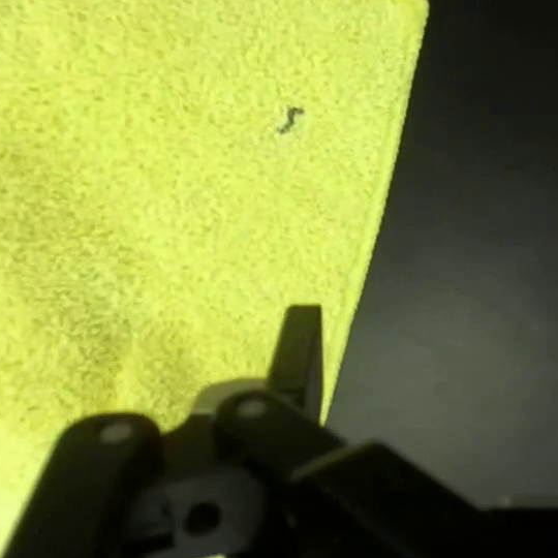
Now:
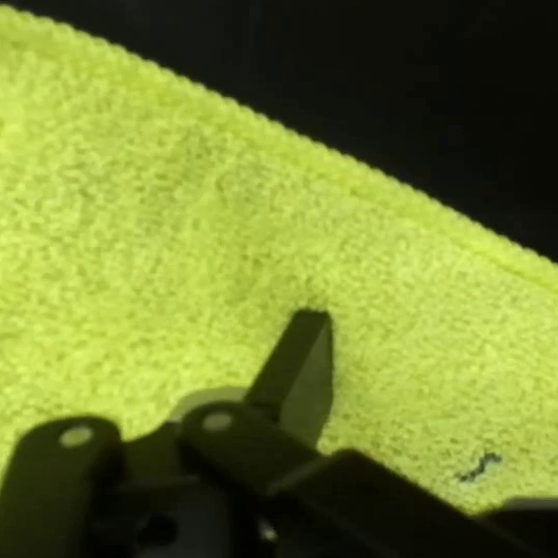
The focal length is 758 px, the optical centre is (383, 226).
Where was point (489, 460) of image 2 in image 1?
[294, 113]
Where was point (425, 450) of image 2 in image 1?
[245, 115]
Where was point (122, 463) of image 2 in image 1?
on the gripper
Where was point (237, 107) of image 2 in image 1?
out of view
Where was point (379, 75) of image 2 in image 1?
out of view
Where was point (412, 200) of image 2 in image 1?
out of view
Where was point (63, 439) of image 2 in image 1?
on the gripper
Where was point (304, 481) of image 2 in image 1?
on the gripper
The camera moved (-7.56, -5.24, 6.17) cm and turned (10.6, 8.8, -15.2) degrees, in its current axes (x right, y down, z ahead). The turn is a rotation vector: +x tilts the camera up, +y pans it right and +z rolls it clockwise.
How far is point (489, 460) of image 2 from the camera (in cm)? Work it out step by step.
In image 1: (294, 113)
Lens distortion: small
With the camera's turn undone = (294, 113) rotated by (-10.6, -8.8, 15.2) degrees = (191, 216)
Disparity in x = 191 - 489 = -298 px
Pixels from centre = 191 - 383 = -192 px
Depth = (focal length * move right - pixels from centre * move ahead) / disparity = (758 * (-7.56) - (-192) * 6.17) / (-298) = (-5730.48 - (-1184.64)) / (-298) = -4545.84 / (-298) = 15.3 cm
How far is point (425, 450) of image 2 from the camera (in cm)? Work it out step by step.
In image 1: (245, 115)
Lens distortion: small
With the camera's turn undone = (245, 115) rotated by (-10.6, -8.8, 15.2) degrees = (141, 204)
Disparity in x = 141 - 425 = -284 px
Pixels from centre = 141 - 383 = -242 px
Depth = (focal length * move right - pixels from centre * move ahead) / disparity = (758 * (-7.56) - (-242) * 6.17) / (-284) = (-5730.48 - (-1493.14)) / (-284) = -4237.34 / (-284) = 14.9 cm
